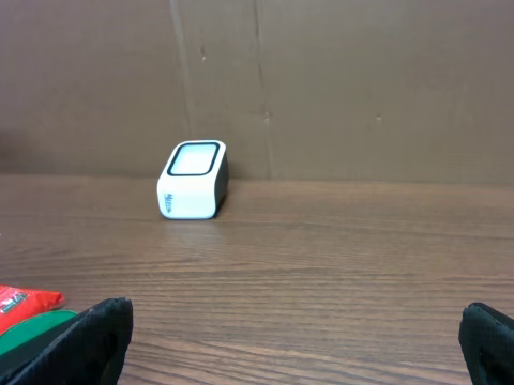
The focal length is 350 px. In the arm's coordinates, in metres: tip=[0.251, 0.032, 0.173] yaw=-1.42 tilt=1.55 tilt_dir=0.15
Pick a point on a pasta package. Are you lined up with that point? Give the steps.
Pasta package: pixel (0, 305)
Spot straight below the gripper: below the picture
Error right in the picture ≈ -0.286 m
Error up in the picture ≈ 0.170 m
Picture right, in the arm's axes = (cos(yaw), sin(yaw)) = (cos(-1.42), sin(-1.42)) = (0.150, -0.989)
Picture up, in the arm's axes = (-sin(yaw), cos(yaw)) = (0.989, 0.150)
Move = error right · picture right + error up · picture up = -0.286 · (0.150, -0.989) + 0.170 · (0.989, 0.150) = (0.125, 0.308) m
Goal = tip + move = (0.251, 0.032) + (0.125, 0.308) = (0.376, 0.340) m
Length of the move = √(0.125² + 0.308²) = 0.332 m
Lined up (within 0.02 m)? 0.332 ≥ 0.02, so no
